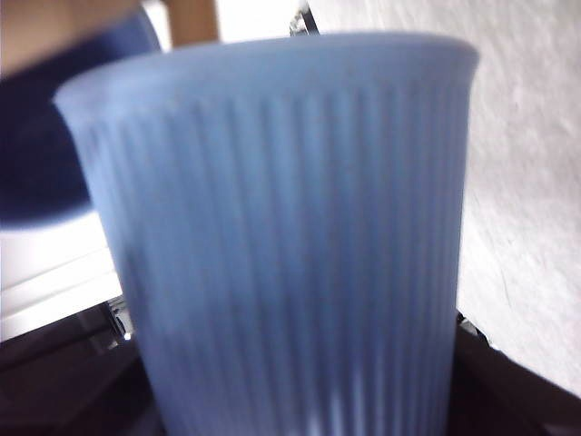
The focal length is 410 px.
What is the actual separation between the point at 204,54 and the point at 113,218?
0.03 meters

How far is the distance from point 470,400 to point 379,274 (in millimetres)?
41

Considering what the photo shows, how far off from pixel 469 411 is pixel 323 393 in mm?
37

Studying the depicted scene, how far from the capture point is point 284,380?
0.07 meters

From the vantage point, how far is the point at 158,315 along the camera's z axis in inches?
2.79

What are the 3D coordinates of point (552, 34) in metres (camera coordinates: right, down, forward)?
(0.117, -0.084, 0.189)

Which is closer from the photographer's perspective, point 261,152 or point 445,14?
point 261,152

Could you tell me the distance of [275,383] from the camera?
0.07 metres

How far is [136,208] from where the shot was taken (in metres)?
0.06

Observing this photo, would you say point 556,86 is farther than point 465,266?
No

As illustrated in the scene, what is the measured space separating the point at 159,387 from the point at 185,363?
0.53 inches

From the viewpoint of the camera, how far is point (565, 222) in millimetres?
238

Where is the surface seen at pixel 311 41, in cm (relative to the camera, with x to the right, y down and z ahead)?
(0.2, -2.3, 5.3)

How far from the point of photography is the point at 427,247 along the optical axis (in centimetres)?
6.9

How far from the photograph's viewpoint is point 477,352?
0.09 meters

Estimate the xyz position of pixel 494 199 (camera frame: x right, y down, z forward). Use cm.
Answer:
(15.1, -1.3, 31.8)

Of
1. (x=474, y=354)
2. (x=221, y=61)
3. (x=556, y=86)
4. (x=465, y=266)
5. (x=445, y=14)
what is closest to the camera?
(x=221, y=61)

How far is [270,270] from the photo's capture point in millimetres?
62

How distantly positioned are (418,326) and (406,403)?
15mm

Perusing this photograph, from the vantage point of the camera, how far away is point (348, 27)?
21.96 inches

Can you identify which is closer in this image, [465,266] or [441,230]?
[441,230]

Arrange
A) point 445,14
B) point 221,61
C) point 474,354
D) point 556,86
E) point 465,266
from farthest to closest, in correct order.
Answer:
point 465,266 > point 445,14 > point 556,86 > point 474,354 > point 221,61

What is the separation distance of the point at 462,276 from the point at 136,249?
47.4 cm
